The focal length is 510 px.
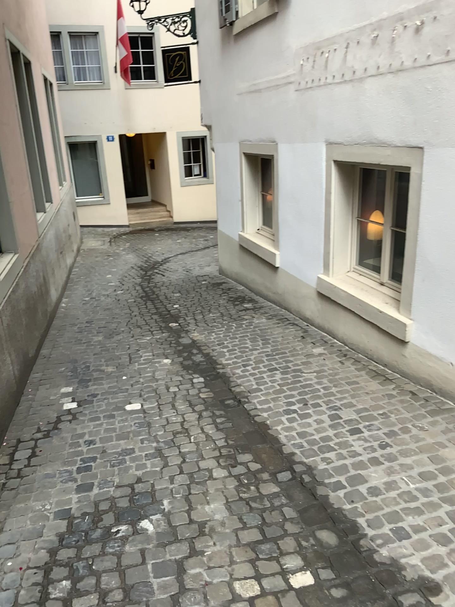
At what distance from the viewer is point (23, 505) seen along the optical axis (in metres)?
2.51

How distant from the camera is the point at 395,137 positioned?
11.4ft

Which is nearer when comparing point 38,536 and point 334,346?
point 38,536

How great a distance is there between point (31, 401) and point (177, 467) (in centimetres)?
153

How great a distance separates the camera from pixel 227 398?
3607 mm

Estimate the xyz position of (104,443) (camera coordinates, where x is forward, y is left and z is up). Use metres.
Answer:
(3.08, 0.74, -0.89)

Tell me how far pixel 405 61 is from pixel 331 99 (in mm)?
1030

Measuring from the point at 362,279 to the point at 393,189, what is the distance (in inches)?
33.8

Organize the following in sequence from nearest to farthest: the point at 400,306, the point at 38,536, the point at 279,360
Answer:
the point at 38,536, the point at 400,306, the point at 279,360

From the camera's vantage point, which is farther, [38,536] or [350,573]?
[38,536]

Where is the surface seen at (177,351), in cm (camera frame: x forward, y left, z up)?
(461, 44, -49)

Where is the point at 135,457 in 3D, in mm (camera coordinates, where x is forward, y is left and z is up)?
(2898, 523, -920)

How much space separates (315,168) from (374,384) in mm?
2113

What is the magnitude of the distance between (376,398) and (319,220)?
1.93 metres

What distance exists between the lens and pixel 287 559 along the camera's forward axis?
6.78 feet

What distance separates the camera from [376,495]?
2414 mm

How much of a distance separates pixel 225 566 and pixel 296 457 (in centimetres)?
88

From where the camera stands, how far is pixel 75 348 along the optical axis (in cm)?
474

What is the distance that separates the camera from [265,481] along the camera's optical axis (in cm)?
260

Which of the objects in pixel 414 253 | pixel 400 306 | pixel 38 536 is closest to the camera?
pixel 38 536

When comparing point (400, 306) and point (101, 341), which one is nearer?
point (400, 306)

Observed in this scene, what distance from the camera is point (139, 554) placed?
6.93 feet

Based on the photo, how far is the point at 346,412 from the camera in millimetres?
3242
